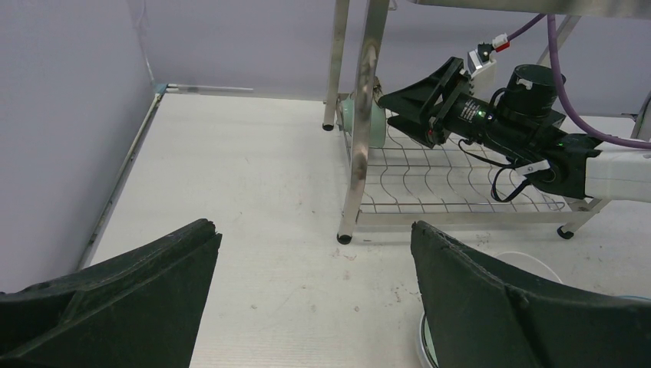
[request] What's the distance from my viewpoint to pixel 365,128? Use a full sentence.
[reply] Along the camera's viewing axis, pixel 365,128 is 382mm out.
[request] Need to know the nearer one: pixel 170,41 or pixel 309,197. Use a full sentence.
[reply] Pixel 170,41 and pixel 309,197 differ in depth, and the closer of them is pixel 309,197.
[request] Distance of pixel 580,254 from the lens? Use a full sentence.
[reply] The camera sees pixel 580,254 at a depth of 534mm.
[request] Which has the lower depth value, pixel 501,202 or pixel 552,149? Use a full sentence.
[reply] In this photo, of pixel 501,202 and pixel 552,149, the one closer to the camera is pixel 552,149.
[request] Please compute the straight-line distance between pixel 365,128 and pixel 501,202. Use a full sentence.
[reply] The estimated distance from pixel 501,202 to pixel 365,128 is 349mm.
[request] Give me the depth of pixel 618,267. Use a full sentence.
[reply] In this image, the depth of pixel 618,267 is roughly 523mm.
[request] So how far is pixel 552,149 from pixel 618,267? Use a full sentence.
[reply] The estimated distance from pixel 618,267 to pixel 552,149 is 311mm.
